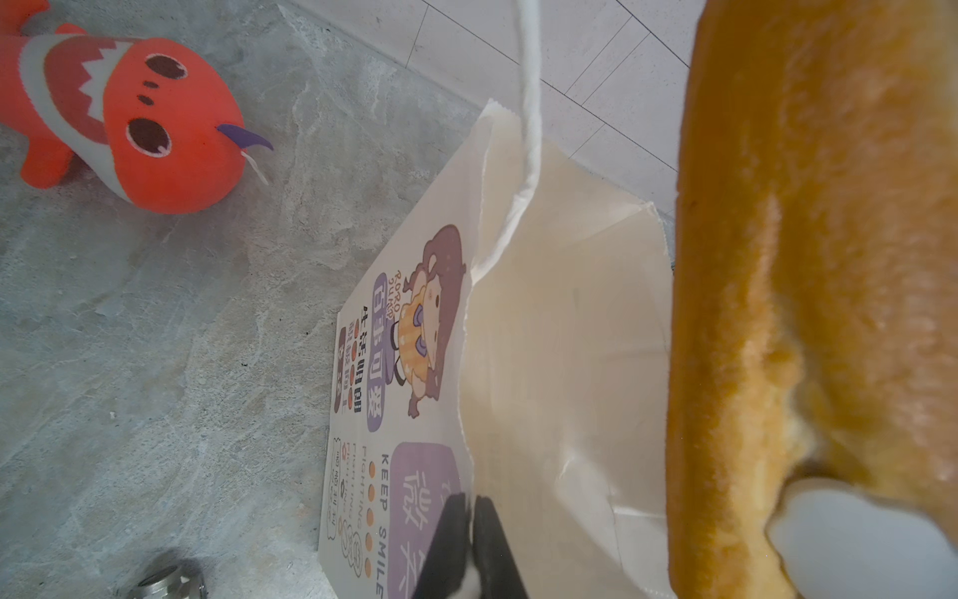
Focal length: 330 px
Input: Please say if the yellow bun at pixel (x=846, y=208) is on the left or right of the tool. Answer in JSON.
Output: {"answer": "right"}
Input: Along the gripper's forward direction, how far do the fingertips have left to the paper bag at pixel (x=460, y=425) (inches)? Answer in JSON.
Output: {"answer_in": 0.7}
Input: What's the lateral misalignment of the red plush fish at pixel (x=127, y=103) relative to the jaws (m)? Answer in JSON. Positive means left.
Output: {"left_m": 0.226}
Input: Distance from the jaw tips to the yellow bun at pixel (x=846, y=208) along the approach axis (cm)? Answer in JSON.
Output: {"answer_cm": 0.8}
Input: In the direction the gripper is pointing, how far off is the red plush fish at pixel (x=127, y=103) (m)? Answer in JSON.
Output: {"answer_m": 0.207}
